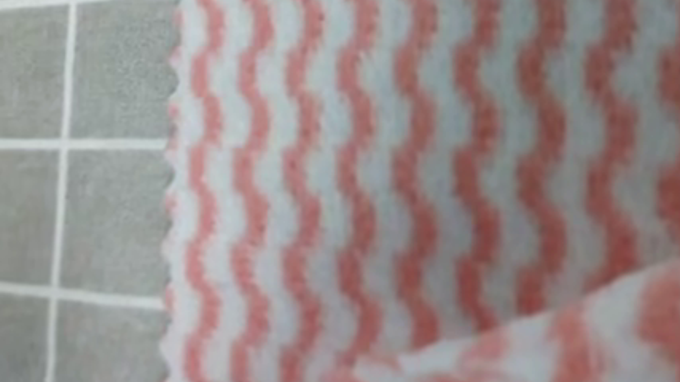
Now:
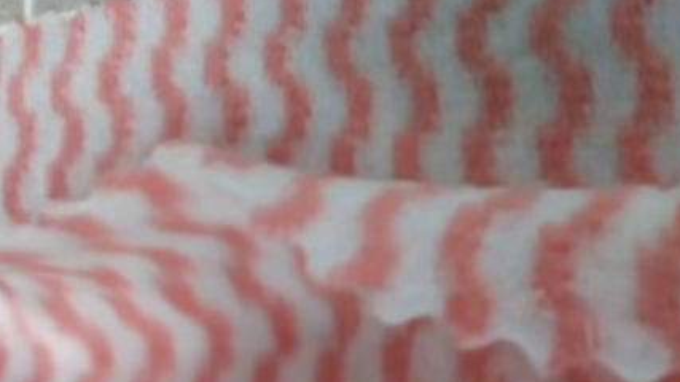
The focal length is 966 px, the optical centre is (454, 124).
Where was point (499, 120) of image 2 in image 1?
out of view
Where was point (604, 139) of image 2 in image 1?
out of view
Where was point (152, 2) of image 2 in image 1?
out of view
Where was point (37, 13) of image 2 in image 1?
out of view
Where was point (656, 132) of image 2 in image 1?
out of view
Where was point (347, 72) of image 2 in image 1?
out of view
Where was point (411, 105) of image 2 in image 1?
out of view
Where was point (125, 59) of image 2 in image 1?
out of view
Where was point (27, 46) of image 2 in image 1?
out of view
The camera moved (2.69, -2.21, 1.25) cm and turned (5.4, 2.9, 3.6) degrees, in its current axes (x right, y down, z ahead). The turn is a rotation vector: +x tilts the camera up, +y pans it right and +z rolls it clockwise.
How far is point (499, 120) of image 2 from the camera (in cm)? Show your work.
Match in image 1: out of view, so can't triangulate
Depth by eye ~ 17.7 cm
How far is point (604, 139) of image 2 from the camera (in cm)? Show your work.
Match in image 1: out of view, so can't triangulate
Depth by eye ~ 16.8 cm
